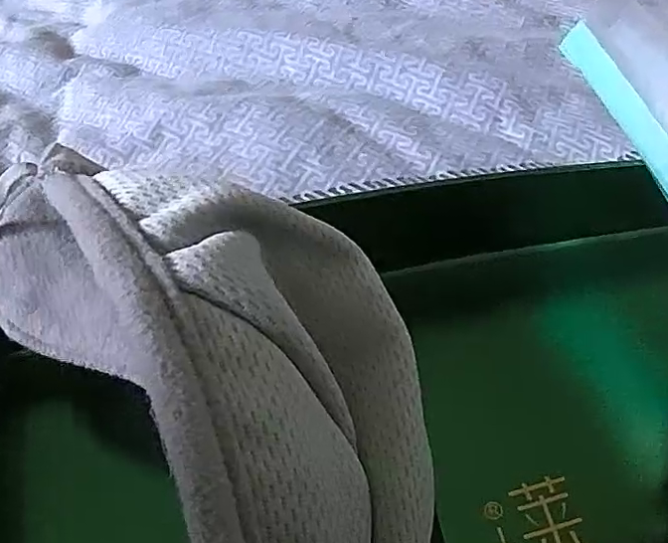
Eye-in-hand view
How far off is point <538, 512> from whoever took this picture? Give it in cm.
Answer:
13.2
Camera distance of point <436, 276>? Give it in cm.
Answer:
18.0
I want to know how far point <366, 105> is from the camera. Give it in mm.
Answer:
234
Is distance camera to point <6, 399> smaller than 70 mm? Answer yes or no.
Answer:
no
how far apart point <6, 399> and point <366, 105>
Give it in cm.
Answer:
16.4
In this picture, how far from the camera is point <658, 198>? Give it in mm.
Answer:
187
